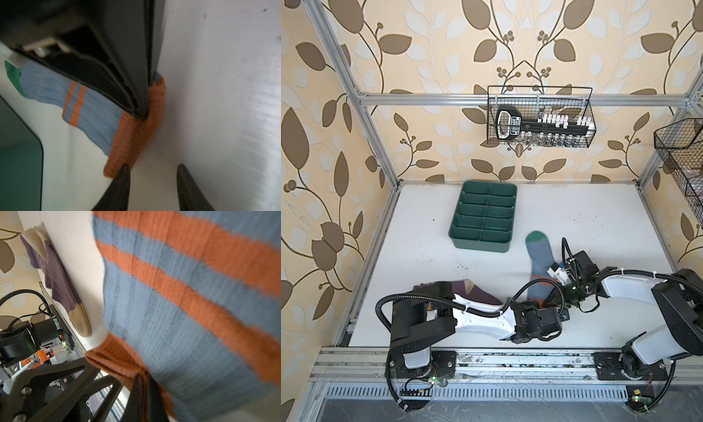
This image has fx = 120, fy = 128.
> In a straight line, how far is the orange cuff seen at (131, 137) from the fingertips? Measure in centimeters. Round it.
3 centimetres
